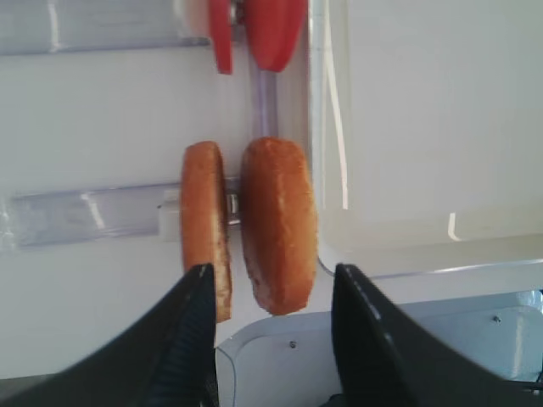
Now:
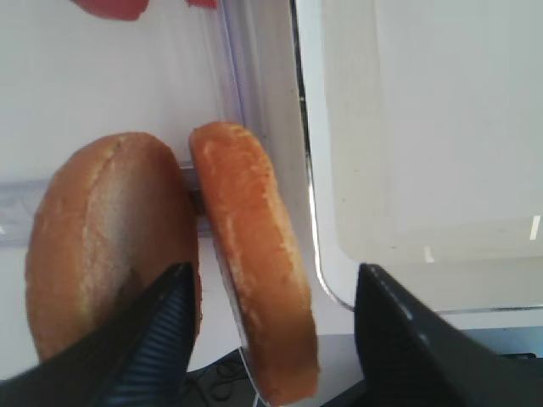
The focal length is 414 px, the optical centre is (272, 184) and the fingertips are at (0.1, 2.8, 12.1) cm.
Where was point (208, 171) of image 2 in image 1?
[268, 154]
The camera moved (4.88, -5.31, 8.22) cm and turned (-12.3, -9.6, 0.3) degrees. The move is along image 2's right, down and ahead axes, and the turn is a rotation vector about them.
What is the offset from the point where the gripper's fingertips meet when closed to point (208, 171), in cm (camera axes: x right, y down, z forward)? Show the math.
Same point in image 1: (268, 154)
Lens distortion: small
Without the rotation = (268, 154) rotated by (12.3, 9.6, -0.3) degrees = (339, 60)
Disparity in x = 339 − 208 = 131 px
Pixels from centre = 339 − 272 = 67 px
Depth = (focal length × move right − pixels from centre × move ahead) ÷ disparity = (414 × 4.88 − 67 × 8.22) ÷ 131 = (2020.32 − 550.74) ÷ 131 = 1469.58 ÷ 131 = 11.2 cm
Right of the camera = (x − centre x) × depth ÷ focal length = (208 − 272) × 11.2 ÷ 414 = -1.7 cm
Down from the camera = (y − centre y) × depth ÷ focal length = (171 − 184) × 11.2 ÷ 414 = -0.4 cm
Offset = (right, down, depth) − fingertips = (-1.7, -0.4, 11.2) − (0.1, 2.8, 12.1) = (-1.8, -3.2, -0.9) cm
Is that point where the fingertips would close? no
